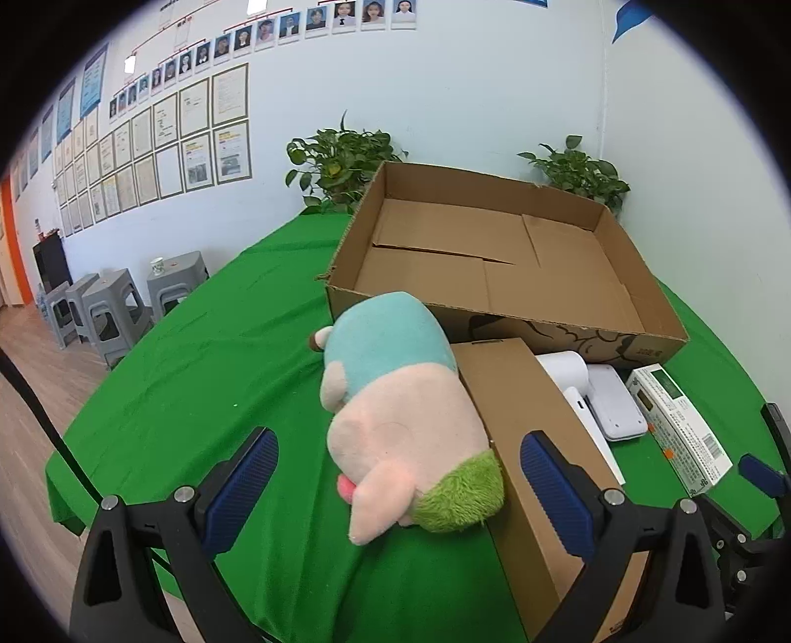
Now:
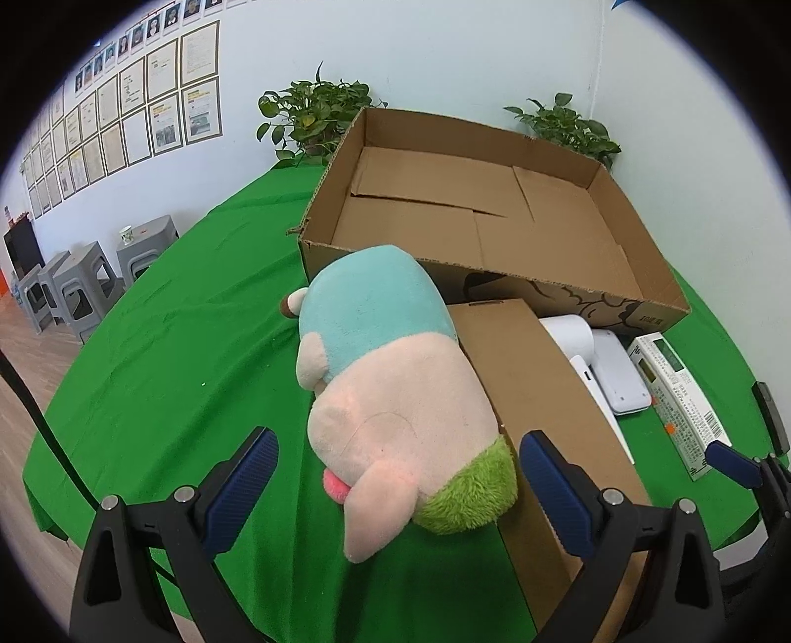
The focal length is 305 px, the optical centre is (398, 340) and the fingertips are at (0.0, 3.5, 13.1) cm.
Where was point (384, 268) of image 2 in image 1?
[397, 310]
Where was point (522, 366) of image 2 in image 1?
[513, 394]
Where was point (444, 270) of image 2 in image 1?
[450, 313]
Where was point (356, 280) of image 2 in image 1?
[373, 320]
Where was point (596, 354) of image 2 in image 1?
[592, 387]
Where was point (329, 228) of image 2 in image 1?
[352, 276]
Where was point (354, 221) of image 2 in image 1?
[375, 269]
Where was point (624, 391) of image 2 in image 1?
[619, 419]
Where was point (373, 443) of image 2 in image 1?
[379, 447]
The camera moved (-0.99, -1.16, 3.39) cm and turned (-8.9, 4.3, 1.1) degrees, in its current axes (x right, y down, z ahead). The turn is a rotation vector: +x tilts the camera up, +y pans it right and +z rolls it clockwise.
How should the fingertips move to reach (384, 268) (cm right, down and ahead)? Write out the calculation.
Match in image 1: (397, 310)
Lens distortion: too large to triangulate
Depth by eye: about 15.9 cm
Right of the camera = (x - centre x) * depth / focal length = (384 - 398) * 15.9 / 305 = -0.7 cm
Down from the camera = (y - centre y) * depth / focal length = (268 - 340) * 15.9 / 305 = -3.8 cm
From the fingertips = (right, down, depth) - fingertips = (-0.7, -3.8, 15.9) - (0.0, 3.5, 13.1) = (-0.7, -7.3, 2.8) cm
Between the fingers? no
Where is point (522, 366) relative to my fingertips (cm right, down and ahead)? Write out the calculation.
Match in image 1: (513, 394)
Lens distortion: small
With the camera's turn undone = (513, 394) rotated by (8.9, -4.3, -1.1) degrees = (487, 343)
Parallax in x = 487 - 522 = -35 px
Pixels from centre = 487 - 398 = 89 px
Depth = (focal length * move right - pixels from centre * move ahead) / parallax = (305 * (-0.99) - 89 * 3.39) / (-35) = (-301.95 - 301.71) / (-35) = -603.66 / (-35) = 17.2 cm
Right of the camera: about 7.5 cm
Down from the camera: about 1.5 cm
From the fingertips = (right, down, depth) - fingertips = (7.5, 1.5, 17.2) - (0.0, 3.5, 13.1) = (7.5, -2.0, 4.1) cm
Between the fingers? no
